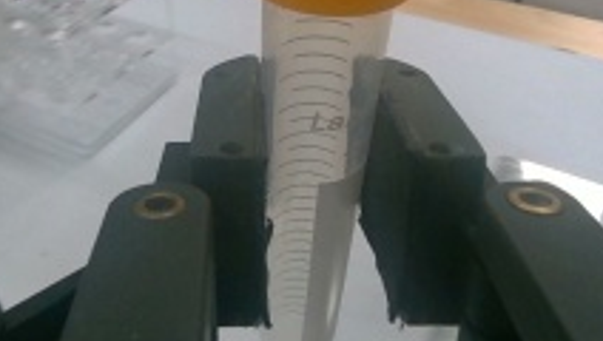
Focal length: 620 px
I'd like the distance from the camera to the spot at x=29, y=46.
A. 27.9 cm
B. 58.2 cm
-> A.
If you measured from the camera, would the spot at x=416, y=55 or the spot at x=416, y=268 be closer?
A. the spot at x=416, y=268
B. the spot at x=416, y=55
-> A.
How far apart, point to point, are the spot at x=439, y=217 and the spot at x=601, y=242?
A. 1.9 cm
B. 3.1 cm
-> A.
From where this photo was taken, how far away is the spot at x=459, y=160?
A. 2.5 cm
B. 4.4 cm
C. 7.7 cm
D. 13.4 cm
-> C.
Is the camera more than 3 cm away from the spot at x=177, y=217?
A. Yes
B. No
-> A.
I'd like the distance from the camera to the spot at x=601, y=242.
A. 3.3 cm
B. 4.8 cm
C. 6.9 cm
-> C.
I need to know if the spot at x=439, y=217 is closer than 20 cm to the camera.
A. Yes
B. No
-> A.
